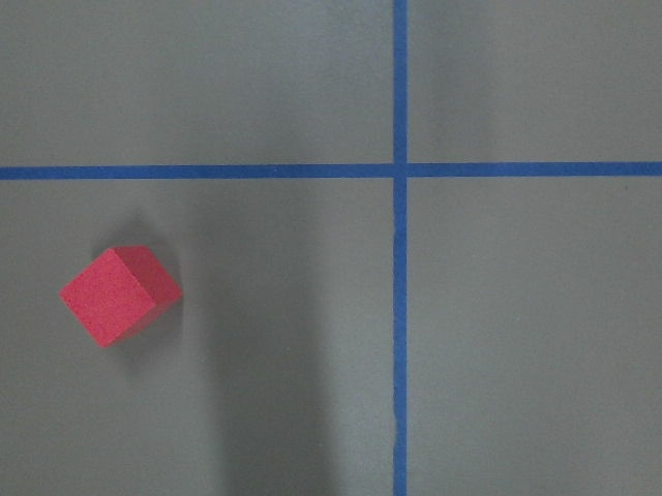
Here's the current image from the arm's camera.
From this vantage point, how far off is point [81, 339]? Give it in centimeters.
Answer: 39.2 cm
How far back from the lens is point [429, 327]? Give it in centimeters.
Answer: 36.7 cm
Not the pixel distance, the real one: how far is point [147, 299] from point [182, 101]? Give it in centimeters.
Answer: 16.1 cm
